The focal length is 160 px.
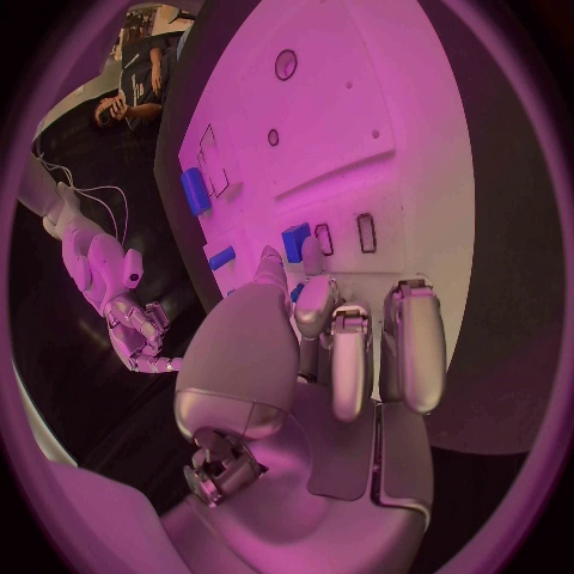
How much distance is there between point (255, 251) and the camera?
0.212 m

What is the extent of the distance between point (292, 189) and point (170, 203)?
0.472 metres

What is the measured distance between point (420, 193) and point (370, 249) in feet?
0.162

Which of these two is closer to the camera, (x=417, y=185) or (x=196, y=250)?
(x=417, y=185)

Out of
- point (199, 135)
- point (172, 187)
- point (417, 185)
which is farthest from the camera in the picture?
point (172, 187)

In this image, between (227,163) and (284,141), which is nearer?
(284,141)

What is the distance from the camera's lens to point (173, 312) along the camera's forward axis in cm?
99.7

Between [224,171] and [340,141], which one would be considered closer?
[340,141]

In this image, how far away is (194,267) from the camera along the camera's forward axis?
0.458 meters

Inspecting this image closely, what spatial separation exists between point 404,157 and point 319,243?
86mm

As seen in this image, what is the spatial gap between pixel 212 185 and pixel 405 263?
0.739ft

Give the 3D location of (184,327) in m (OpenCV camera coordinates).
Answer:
(-0.799, 0.237, 1.071)

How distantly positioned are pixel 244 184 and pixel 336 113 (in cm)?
12.3

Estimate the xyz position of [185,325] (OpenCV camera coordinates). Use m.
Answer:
(-0.792, 0.230, 1.079)

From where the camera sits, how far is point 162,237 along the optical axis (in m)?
0.838

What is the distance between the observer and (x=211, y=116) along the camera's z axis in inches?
5.98

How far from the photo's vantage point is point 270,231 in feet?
0.584

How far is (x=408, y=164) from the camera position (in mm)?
76

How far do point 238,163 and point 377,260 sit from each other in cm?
16.7

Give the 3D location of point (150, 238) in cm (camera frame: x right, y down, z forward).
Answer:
(-87.2, -24.8, 77.2)

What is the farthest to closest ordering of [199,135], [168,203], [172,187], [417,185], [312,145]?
1. [168,203]
2. [172,187]
3. [199,135]
4. [312,145]
5. [417,185]

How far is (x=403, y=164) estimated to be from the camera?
0.078 metres

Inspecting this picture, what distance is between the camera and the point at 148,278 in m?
0.827
